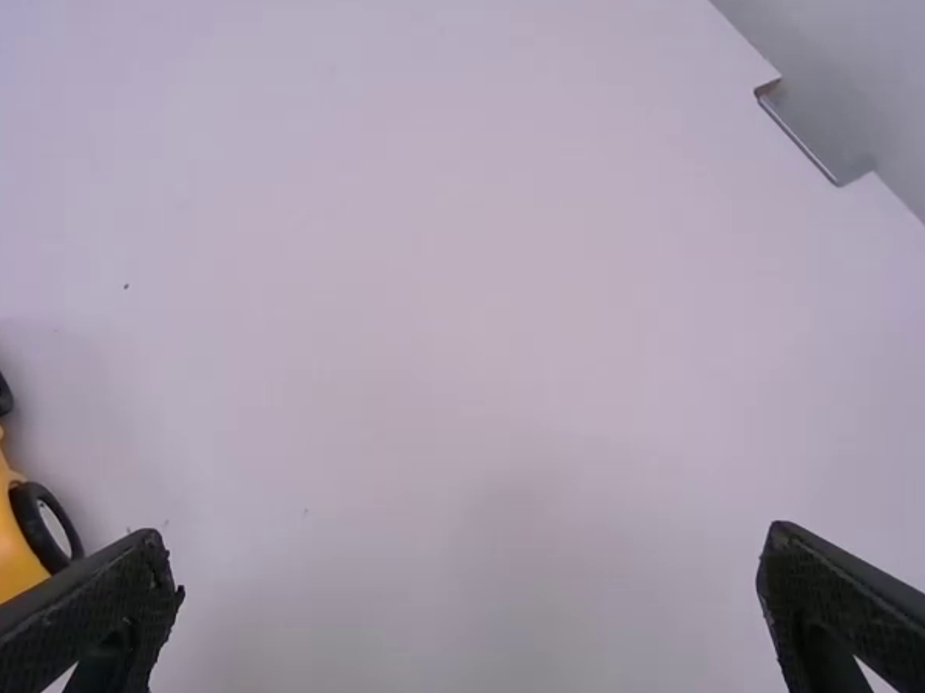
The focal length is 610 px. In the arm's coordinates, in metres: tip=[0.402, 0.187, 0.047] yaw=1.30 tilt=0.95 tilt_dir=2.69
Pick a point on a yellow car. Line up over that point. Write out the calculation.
Yellow car: pixel (22, 539)
Spot straight below the gripper: (397, 599)
Error right in the image ≈ -0.085 m
Error up in the image ≈ 0.008 m
Image right, in the arm's axes = (cos(yaw), sin(yaw)) = (cos(1.30), sin(1.30)) = (0.267, 0.964)
Image up, in the arm's axes = (-sin(yaw), cos(yaw)) = (-0.964, 0.267)
Move = error right · image right + error up · image up = -0.085 · (0.267, 0.964) + 0.008 · (-0.964, 0.267) = (-0.030, -0.080) m
New position = tip + move = (0.402, 0.187) + (-0.030, -0.080) = (0.372, 0.107) m
Distance to move = √((-0.030)² + (-0.080)²) = 0.085 m
Lined up to begin with (within 0.02 m)? 0.085 ≥ 0.02, so no
